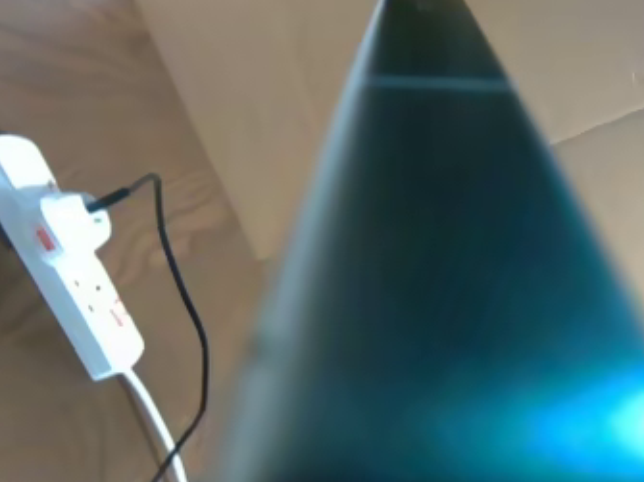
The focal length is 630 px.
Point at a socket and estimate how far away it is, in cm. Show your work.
Location: (56, 233)
Endpoints: (2, 135), (137, 360)
Apparent span = sqrt((137 - 2)**2 + (360 - 135)**2) = 262 px
Actual span ~ 20.5 cm
Depth = focal length * actual span / apparent span = 630 * 20.5 / 262 = 49.3 cm
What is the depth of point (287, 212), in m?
0.908
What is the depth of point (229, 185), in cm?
90.5
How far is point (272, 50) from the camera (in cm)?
83.6
